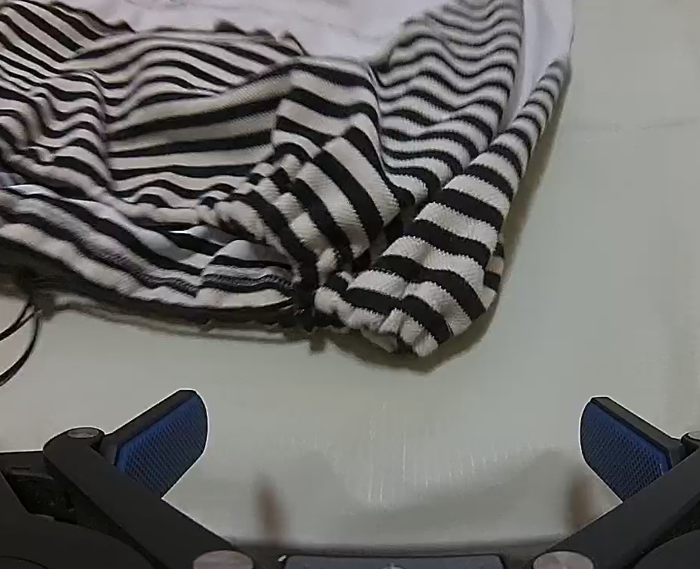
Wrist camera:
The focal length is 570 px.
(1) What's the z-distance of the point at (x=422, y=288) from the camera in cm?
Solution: 21.5
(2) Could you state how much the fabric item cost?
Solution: The photo cannot show its price.
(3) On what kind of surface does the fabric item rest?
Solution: The fabric item rests on a pale, smooth, flat surface.
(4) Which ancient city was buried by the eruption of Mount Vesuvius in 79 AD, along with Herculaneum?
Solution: Pompeii
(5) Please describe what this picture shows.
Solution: The picture shows a crumpled black-and-white striped piece of fabric, apparently a garment, lying on a pale surface in front of a dark gripper with blue pads.
